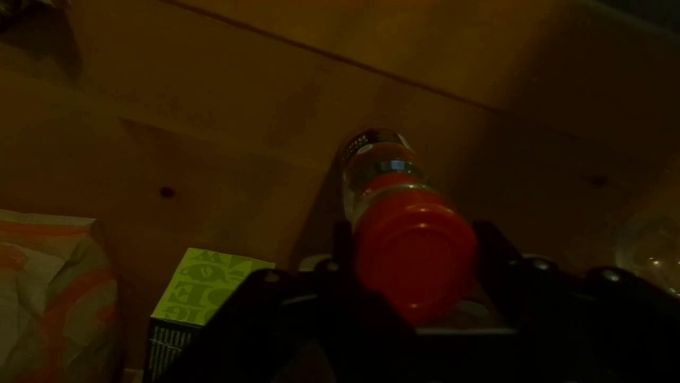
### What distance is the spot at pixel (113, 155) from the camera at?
270 millimetres.

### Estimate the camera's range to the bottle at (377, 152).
223 millimetres.

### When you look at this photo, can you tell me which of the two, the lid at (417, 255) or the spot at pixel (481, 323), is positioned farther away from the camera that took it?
The spot at pixel (481, 323).

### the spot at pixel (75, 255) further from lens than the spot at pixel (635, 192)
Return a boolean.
False

